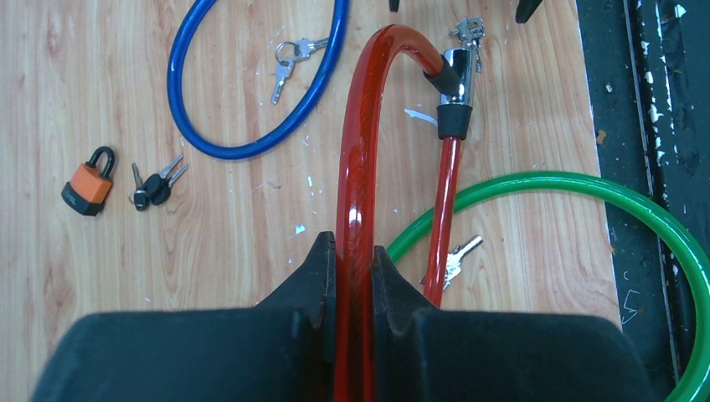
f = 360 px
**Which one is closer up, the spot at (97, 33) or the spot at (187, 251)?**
the spot at (187, 251)

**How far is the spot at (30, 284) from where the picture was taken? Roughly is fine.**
~43 cm

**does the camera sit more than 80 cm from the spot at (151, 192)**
no

